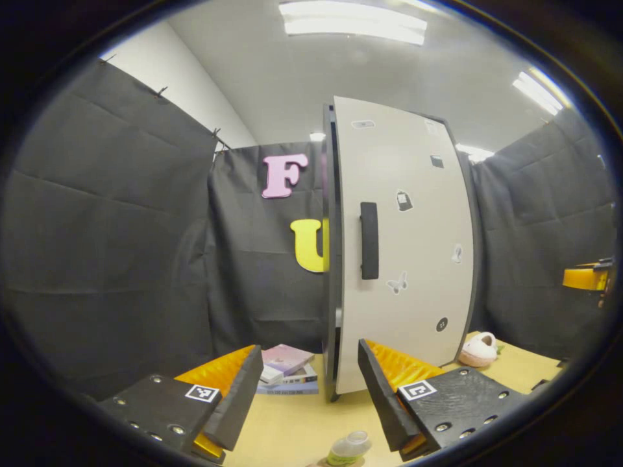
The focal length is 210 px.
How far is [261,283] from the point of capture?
1.03 m

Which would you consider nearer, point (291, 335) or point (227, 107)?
point (291, 335)

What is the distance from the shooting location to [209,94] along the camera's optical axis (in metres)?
1.54

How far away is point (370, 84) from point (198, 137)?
6.644 feet

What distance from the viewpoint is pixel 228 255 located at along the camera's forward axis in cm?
106.7

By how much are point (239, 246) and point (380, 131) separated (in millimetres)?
940

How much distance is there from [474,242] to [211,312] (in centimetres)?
121.8

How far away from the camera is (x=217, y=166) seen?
1221 millimetres

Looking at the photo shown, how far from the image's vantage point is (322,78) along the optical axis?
1715 millimetres

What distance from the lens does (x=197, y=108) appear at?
1399 millimetres

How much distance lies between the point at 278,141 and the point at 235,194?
244.5 cm

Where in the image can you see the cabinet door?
(402, 246)

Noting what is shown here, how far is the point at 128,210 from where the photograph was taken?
0.58 meters

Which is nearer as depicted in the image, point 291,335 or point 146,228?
point 146,228

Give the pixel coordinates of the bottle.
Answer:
(349, 447)

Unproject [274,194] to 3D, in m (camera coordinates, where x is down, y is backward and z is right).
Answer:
(-0.262, -1.203, -0.218)

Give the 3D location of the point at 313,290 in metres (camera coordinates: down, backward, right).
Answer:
(0.330, -1.012, 0.013)

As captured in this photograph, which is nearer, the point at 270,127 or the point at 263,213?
the point at 263,213

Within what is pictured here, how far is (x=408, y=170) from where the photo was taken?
40.1 centimetres
